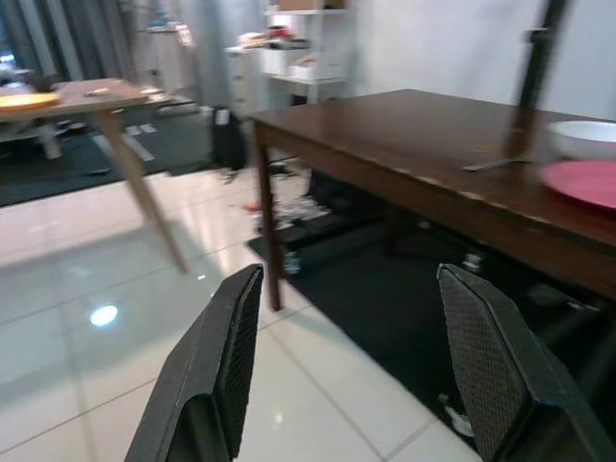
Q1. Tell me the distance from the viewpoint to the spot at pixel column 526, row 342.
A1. The depth is 71 mm.

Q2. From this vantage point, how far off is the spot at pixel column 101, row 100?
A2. 1166 mm from the camera.

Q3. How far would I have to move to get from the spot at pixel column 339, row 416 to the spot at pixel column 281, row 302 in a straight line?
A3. Roughly 439 mm in a straight line.

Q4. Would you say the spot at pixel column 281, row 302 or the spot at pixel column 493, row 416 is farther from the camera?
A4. Looks like the spot at pixel column 281, row 302.

